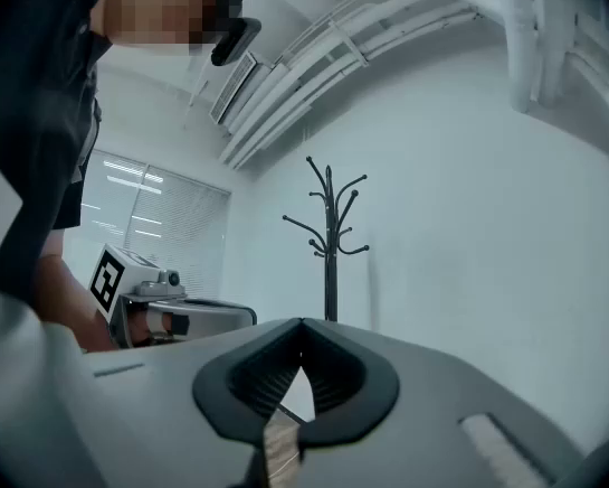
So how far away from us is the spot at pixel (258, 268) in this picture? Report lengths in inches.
72.9

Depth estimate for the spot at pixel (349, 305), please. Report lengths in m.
1.009

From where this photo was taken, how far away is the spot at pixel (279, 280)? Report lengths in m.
1.537

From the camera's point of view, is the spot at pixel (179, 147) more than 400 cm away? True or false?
false

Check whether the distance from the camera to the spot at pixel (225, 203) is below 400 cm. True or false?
true

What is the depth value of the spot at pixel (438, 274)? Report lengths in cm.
68.6

